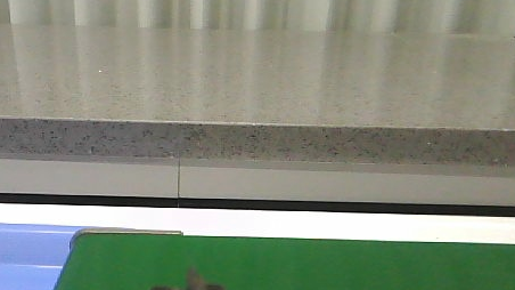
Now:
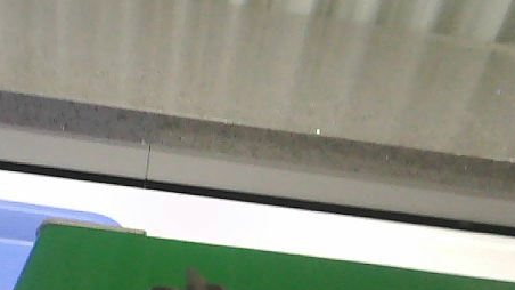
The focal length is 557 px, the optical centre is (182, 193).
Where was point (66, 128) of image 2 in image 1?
[93, 151]
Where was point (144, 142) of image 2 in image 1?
[172, 156]
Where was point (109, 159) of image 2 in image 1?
[140, 179]
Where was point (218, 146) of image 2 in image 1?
[249, 152]
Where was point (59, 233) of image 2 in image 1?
[94, 241]
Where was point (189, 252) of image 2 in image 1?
[231, 248]
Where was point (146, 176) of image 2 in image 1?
[178, 194]
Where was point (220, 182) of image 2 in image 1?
[255, 191]
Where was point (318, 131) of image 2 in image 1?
[352, 124]
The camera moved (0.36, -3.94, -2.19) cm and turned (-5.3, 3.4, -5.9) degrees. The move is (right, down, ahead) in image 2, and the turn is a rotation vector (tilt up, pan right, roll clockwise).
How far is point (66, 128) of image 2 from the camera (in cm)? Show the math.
Same point in image 1: (93, 151)
Lens distortion: small
With the camera's turn undone = (93, 151) rotated by (5.3, -3.4, 5.9) degrees = (65, 87)
Shift in y = 87 - 128 = -41 px
Pixels from centre = 87 - 193 = -106 px
Depth = (focal length * move down - pixels from centre * move ahead) / shift = (557 * (-3.94) - (-106) * (-2.19)) / (-41) = (-2194.58 - 232.14) / (-41) = -2426.72 / (-41) = 59.2 cm
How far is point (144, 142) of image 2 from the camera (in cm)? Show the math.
Same point in image 1: (172, 156)
Lens distortion: small
With the camera's turn undone = (172, 156) rotated by (5.3, -3.4, 5.9) degrees = (145, 101)
Shift in y = 101 - 142 = -41 px
Pixels from centre = 101 - 193 = -92 px
Depth = (focal length * move down - pixels from centre * move ahead) / shift = (557 * (-3.94) - (-92) * (-2.19)) / (-41) = (-2194.58 - 201.48) / (-41) = -2396.06 / (-41) = 58.4 cm
